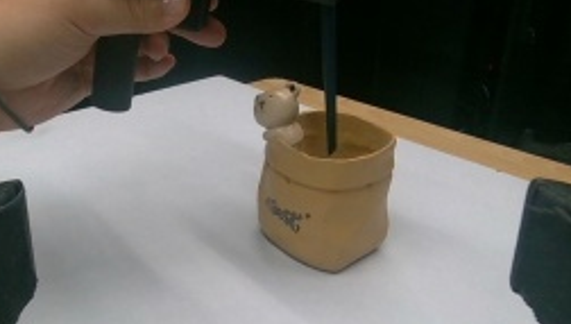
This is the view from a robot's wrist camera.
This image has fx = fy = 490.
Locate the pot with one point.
(x=325, y=191)
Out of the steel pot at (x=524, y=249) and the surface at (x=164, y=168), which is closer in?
Not in view
